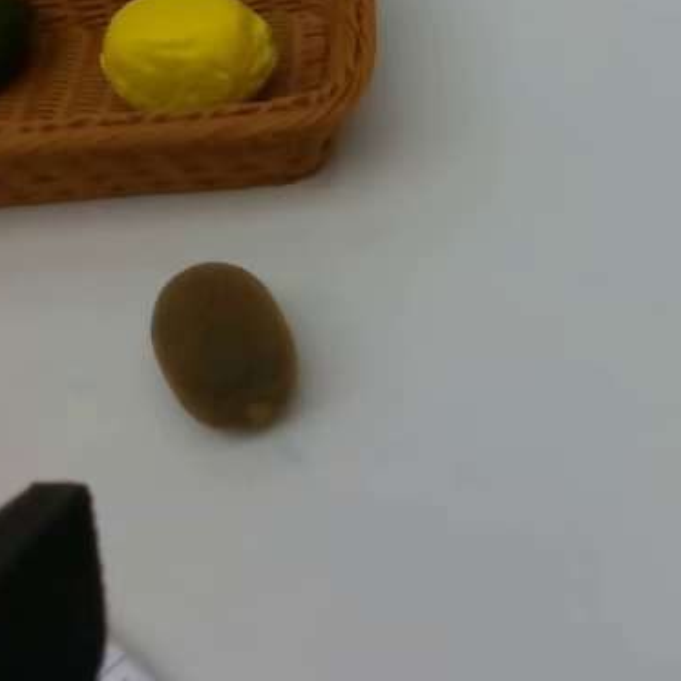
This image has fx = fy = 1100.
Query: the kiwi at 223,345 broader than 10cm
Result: No.
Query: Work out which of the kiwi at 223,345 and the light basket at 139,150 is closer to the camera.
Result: The kiwi.
